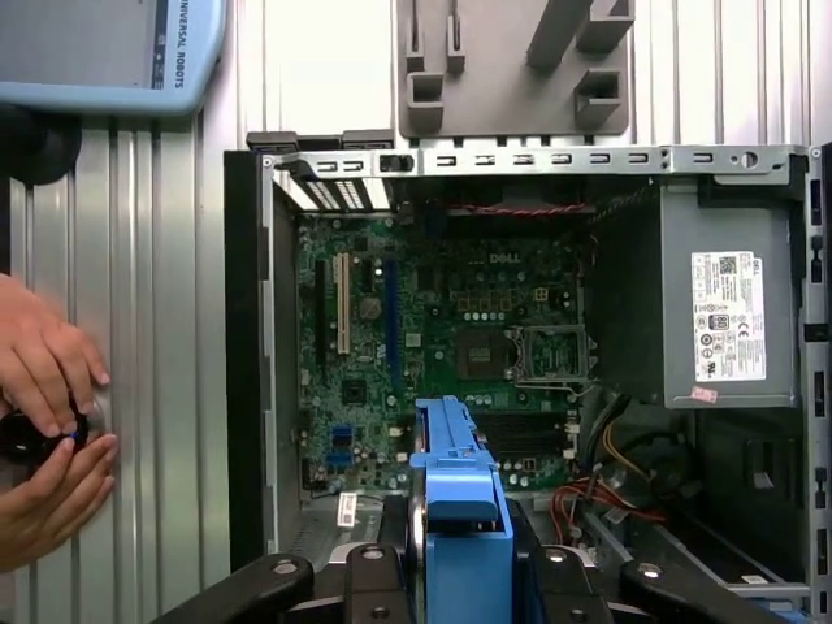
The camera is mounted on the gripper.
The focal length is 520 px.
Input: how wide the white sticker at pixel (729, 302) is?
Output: 1.7in.
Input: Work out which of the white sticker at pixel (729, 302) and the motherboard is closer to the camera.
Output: The white sticker.
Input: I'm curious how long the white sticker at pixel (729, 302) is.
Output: 3.1in.
